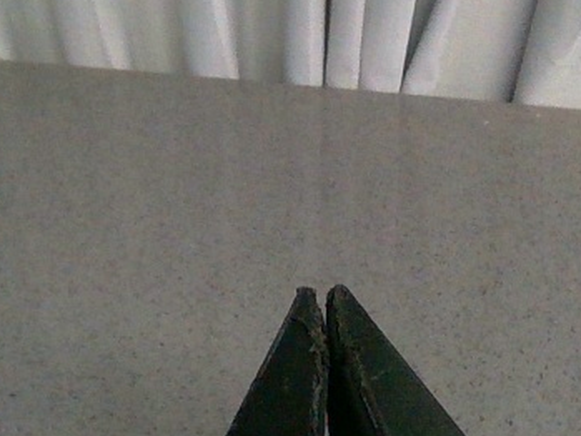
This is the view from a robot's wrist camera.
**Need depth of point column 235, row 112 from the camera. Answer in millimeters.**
Roughly 596 mm.

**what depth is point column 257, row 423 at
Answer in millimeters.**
Roughly 72 mm.

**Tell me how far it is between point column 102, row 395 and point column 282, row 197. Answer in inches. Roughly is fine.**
Roughly 8 in.

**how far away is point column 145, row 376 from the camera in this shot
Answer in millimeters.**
Roughly 368 mm.

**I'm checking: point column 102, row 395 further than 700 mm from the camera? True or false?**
False.

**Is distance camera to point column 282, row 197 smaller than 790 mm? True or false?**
True.

